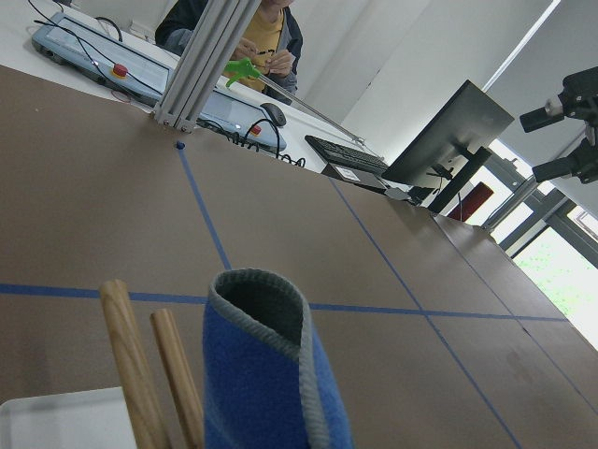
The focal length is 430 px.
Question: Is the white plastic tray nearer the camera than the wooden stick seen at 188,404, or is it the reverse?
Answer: the wooden stick

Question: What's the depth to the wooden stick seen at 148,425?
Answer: 0.206 metres

